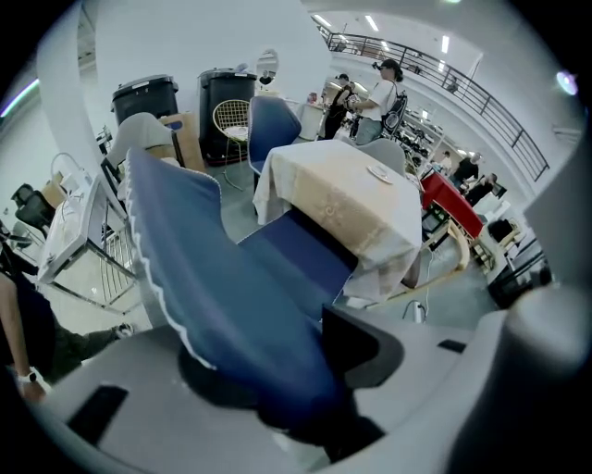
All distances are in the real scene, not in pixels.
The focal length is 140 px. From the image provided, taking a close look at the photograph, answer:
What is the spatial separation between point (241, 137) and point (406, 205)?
1221 mm

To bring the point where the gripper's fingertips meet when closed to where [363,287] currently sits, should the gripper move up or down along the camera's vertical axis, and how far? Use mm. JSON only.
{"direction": "down", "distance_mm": 160}

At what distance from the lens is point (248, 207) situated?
45.57 inches

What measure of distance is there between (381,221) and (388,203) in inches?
5.84

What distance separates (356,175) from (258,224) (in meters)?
0.79

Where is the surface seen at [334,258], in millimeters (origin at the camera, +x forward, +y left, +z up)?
(521, -158, -84)

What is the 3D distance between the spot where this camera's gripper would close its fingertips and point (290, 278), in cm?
34.7

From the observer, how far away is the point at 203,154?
4.722 ft

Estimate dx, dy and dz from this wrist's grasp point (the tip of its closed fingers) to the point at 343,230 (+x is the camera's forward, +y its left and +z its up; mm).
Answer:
(349, -163, 78)

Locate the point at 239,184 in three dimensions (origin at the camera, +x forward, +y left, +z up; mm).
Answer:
(1311, 550, 532)

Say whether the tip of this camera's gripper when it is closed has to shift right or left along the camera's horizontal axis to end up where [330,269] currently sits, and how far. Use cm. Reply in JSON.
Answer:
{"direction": "right", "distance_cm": 12.8}

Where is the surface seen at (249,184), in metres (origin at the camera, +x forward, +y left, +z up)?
(1.332, 0.449, 0.534)

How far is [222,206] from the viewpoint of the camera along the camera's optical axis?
1.12 metres

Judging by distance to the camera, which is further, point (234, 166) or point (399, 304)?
point (234, 166)

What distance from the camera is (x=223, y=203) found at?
113.9cm

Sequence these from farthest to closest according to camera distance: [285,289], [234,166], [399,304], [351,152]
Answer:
[234,166] → [399,304] → [351,152] → [285,289]

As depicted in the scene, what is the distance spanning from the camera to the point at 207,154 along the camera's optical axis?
1395mm

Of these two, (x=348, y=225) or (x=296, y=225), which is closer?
(x=348, y=225)

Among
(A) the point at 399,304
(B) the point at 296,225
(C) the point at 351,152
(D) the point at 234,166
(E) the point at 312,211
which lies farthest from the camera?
(D) the point at 234,166

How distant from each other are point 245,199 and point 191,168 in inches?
24.19

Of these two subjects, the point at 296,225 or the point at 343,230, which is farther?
the point at 296,225

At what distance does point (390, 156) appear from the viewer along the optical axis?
0.86 meters

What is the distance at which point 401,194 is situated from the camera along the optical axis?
0.53 meters

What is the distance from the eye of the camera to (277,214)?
2.424 feet

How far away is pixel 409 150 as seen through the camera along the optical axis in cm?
308.7

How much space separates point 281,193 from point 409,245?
0.50m

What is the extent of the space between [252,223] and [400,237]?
0.97m
